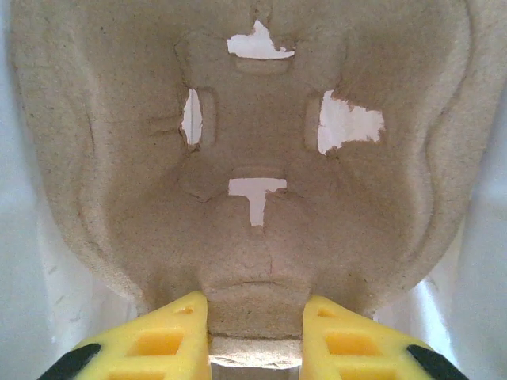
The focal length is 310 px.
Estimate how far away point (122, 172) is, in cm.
8.3
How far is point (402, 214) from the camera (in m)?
0.082
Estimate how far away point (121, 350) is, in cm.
6.2
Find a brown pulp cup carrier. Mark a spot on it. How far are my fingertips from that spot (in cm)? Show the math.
Where the fingertips would meet: at (255, 312), depth ≈ 9.3 cm
Brown pulp cup carrier: at (253, 159), depth ≈ 10.7 cm
Ahead = object depth − fingertip depth = 10.7 − 9.3 = 1.4 cm
Right of the fingertips ≈ 0.0 cm
Down from the fingertips ≈ -4.7 cm
Straight-line distance = √(ahead² + right² + down²) = √(1.4² + 0.0² + (-4.7)²) = 4.9 cm
